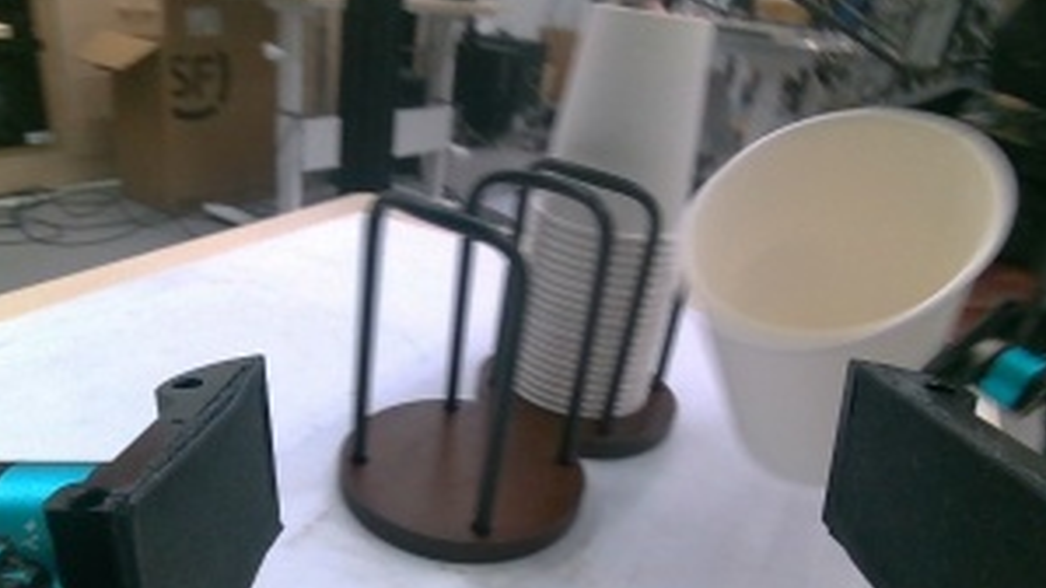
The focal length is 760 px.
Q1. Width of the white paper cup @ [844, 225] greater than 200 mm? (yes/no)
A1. No

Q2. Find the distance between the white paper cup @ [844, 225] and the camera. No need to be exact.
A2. 20 cm

